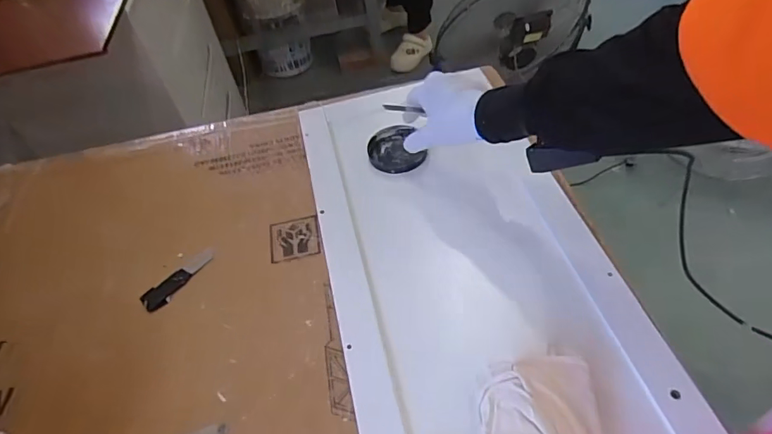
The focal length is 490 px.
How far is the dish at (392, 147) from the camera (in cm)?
66.7
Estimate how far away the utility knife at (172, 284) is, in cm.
58.5
